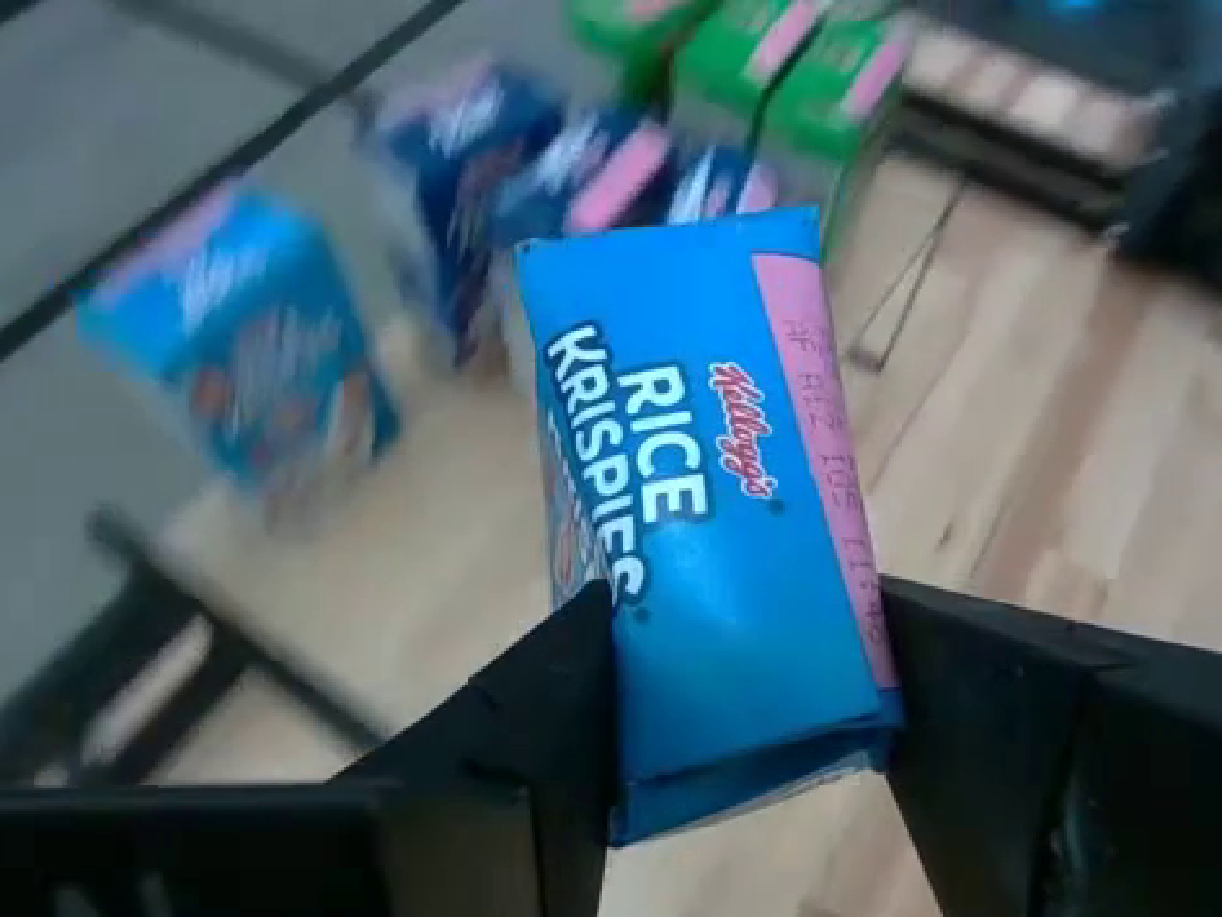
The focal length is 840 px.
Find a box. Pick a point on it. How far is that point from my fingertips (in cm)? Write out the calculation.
Where the fingertips would meet: pixel (738, 617), depth ≈ 11.0 cm
Box: pixel (709, 504), depth ≈ 9.3 cm
Ahead = object depth − fingertip depth = 9.3 − 11.0 = -1.7 cm
Right of the fingertips ≈ -0.5 cm
Down from the fingertips ≈ -1.5 cm
Distance = √(ahead² + right² + down²) = √((-1.7)² + (-0.5)² + (-1.5)²) = 2.3 cm
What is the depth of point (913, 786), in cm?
8.6
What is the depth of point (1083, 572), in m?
0.524
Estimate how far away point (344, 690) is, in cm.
45.9
